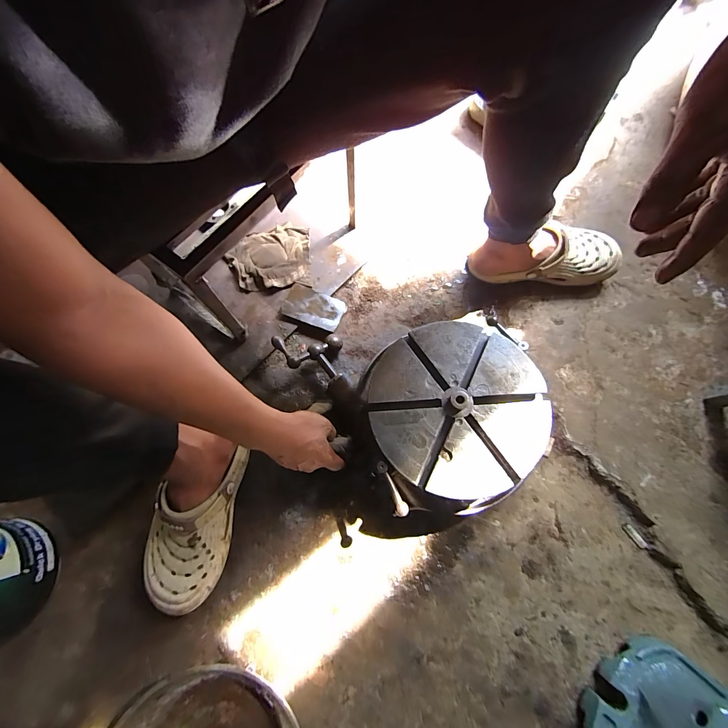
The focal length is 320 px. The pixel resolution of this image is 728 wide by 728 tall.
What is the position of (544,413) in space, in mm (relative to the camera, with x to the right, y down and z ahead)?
(251, 69, 444)

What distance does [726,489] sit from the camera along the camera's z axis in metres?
0.518

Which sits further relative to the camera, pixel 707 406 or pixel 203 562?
pixel 707 406

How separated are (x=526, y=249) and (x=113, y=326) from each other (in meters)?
0.574

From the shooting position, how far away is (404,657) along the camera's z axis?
1.544ft

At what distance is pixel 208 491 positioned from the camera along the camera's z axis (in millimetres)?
447

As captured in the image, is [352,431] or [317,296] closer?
[352,431]

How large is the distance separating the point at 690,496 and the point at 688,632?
0.652 feet

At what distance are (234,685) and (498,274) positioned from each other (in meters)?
0.791

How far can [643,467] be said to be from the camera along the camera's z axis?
1.736 ft

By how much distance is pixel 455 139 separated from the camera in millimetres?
793

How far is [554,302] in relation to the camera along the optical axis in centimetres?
63.1

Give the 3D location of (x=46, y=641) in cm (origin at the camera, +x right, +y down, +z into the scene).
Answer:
(-47.2, 41.2, 47.7)

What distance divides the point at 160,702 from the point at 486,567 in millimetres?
500

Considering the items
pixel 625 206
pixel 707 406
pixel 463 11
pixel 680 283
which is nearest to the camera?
pixel 463 11

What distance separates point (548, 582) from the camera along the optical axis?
1.647ft

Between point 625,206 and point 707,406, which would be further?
point 625,206

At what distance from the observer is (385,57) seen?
31.8 centimetres

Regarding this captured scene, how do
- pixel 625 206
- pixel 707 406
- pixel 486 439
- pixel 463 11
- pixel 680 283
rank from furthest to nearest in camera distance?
pixel 625 206
pixel 680 283
pixel 707 406
pixel 486 439
pixel 463 11

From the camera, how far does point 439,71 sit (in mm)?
314

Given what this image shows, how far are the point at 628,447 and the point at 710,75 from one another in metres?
0.540

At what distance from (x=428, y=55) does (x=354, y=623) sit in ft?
2.340

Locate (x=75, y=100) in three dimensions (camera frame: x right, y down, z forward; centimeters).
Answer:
(-13.3, -12.2, 14.8)
